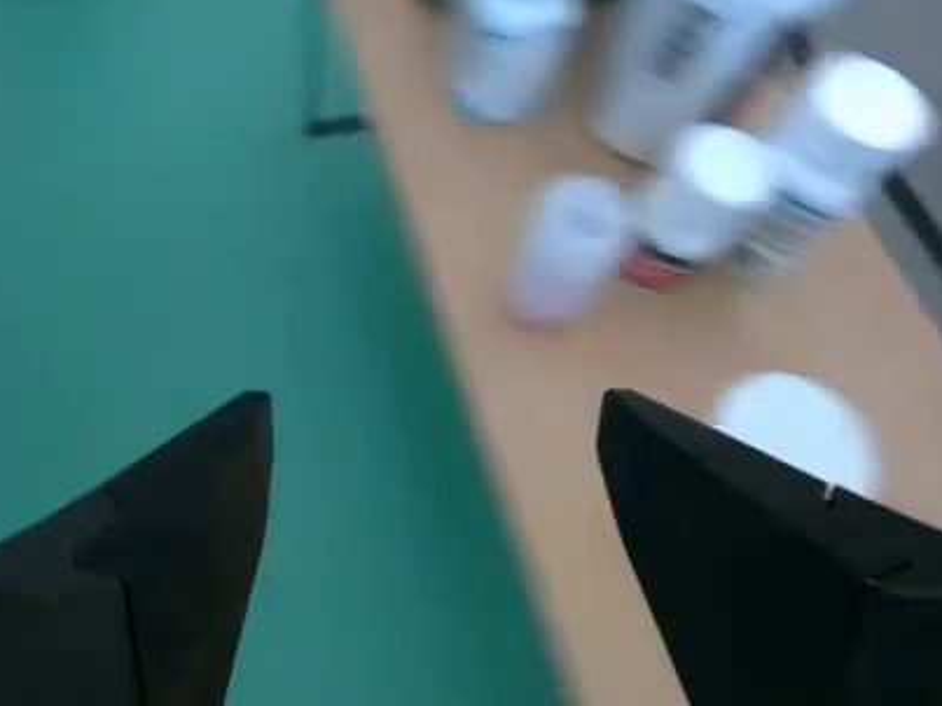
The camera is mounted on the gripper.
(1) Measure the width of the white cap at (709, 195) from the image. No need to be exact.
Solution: Somewhere near 0.03 m.
